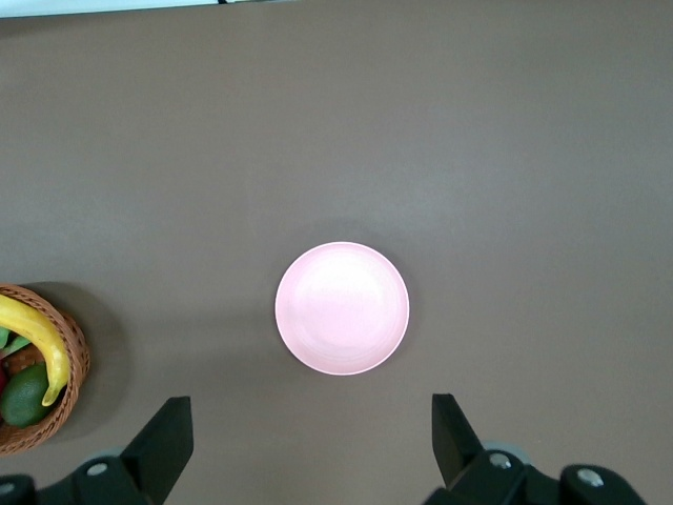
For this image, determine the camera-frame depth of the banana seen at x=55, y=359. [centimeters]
About 57.0 cm from the camera.
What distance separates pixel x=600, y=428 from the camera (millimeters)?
Approximately 616 mm.
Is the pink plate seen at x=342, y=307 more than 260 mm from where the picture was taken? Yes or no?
yes
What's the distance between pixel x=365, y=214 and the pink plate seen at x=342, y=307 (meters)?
I get 0.145 m.
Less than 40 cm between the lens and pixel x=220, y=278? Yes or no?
no
